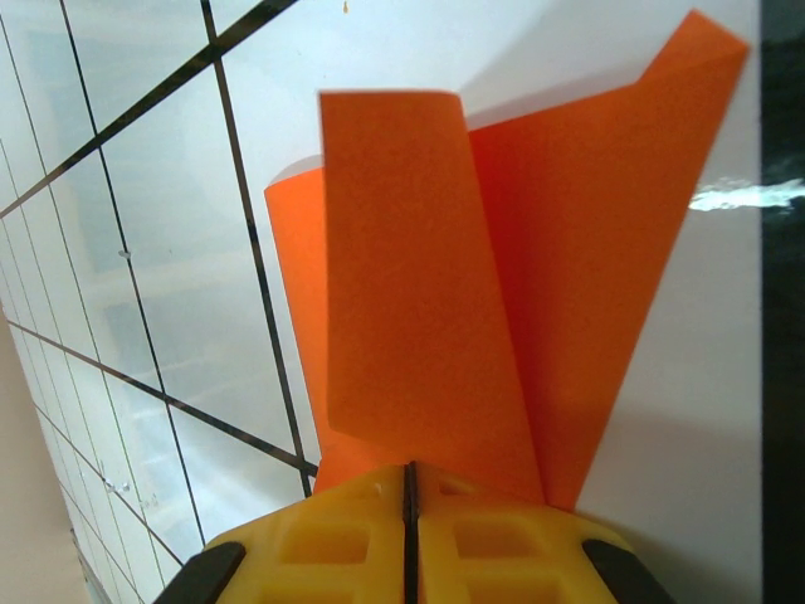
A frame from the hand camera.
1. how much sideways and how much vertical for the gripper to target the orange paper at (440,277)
Right by 0.3 centimeters; up by 4.5 centimeters
